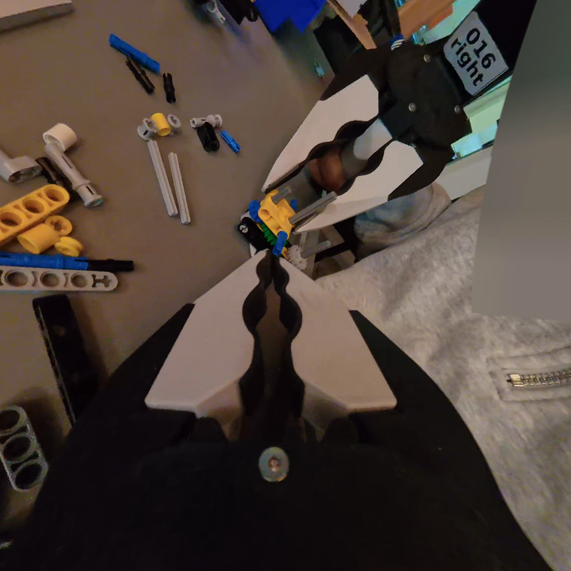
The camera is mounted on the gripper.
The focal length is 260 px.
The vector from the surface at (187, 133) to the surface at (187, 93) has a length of 32 millimeters.
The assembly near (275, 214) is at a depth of 148 millimeters.
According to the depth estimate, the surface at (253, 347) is 80 millimeters from the camera.
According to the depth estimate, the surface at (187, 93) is 164 millimeters from the camera.
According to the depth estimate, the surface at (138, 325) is 108 millimeters from the camera.
